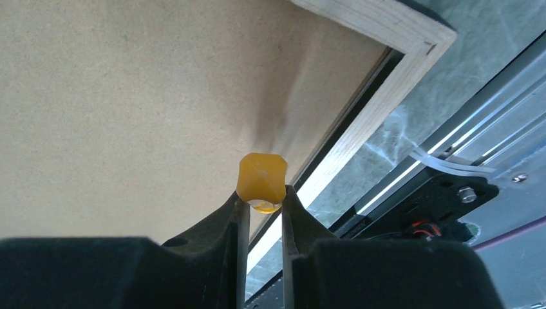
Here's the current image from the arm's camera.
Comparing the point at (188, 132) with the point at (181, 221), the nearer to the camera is the point at (188, 132).
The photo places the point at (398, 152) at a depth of 191 millimeters.
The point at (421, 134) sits 179 millimeters from the camera.
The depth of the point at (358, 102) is 142 millimeters.
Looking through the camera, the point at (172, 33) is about 115 millimeters away.
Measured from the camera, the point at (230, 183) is 191 millimeters away.
